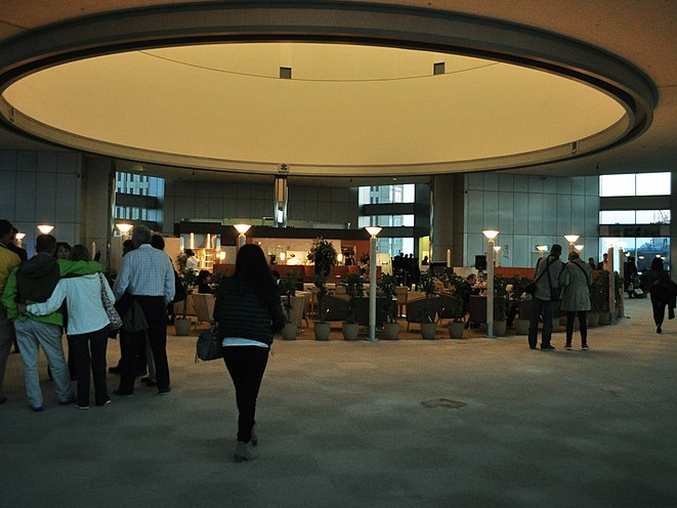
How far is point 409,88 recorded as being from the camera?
1768 centimetres

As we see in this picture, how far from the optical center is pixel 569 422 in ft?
17.7

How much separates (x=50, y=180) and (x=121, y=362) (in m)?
17.9

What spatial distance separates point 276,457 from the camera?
173 inches

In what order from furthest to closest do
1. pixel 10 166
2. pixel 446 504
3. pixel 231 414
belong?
pixel 10 166
pixel 231 414
pixel 446 504

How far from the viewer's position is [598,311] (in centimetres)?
1386

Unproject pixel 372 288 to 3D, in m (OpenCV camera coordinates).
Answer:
(0.57, 0.58, 10.98)

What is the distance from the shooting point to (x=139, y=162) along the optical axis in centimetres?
2372

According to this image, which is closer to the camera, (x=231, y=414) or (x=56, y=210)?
(x=231, y=414)

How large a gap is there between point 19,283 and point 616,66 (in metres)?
9.80

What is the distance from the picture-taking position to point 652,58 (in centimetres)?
1099

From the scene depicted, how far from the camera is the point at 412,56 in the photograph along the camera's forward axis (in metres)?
15.7

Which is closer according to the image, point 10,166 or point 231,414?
point 231,414

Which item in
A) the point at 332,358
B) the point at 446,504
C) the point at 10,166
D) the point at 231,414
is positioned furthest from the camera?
the point at 10,166

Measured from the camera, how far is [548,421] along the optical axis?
5.42m

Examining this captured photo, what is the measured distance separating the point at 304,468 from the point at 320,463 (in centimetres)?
14

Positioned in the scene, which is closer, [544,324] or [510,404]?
[510,404]

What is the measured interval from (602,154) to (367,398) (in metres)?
17.4

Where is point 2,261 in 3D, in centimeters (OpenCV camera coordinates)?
(-299, 7, 590)

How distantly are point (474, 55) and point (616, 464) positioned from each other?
7363mm

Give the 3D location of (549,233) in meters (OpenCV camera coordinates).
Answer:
(9.05, -0.90, 27.61)

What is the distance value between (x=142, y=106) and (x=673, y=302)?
1450cm

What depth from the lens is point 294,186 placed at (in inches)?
1312
